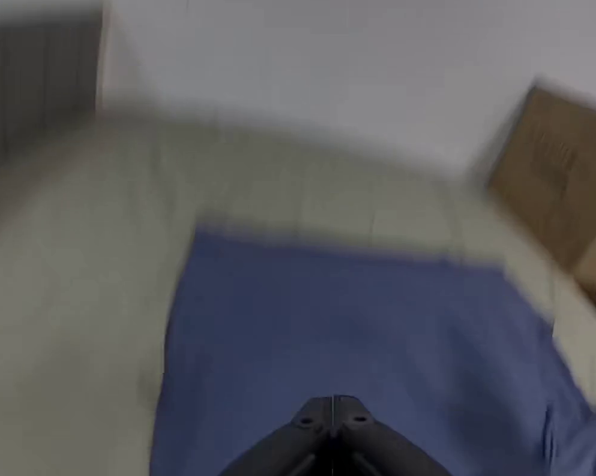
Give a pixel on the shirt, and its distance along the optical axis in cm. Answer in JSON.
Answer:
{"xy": [344, 326], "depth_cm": 42.4}

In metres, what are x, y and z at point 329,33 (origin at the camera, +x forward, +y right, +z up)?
(0.960, 0.085, 0.651)

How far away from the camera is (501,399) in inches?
14.43

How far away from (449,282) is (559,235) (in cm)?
54.7

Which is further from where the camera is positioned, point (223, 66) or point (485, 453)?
point (223, 66)

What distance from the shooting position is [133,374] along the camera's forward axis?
0.988 feet

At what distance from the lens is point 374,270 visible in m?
0.539

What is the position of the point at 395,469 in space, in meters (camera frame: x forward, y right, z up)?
(0.063, 0.021, -0.052)

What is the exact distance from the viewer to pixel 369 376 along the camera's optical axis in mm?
366

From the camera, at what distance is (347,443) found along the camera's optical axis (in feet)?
0.259

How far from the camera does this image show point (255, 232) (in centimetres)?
54.8

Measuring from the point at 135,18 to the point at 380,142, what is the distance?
954 millimetres

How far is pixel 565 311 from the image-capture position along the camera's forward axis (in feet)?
1.948

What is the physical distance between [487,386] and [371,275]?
0.242 meters

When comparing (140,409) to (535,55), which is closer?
(140,409)

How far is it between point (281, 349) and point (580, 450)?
1.492 ft

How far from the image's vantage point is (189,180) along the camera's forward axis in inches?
25.46

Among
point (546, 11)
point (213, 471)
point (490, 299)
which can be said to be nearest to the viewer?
point (213, 471)
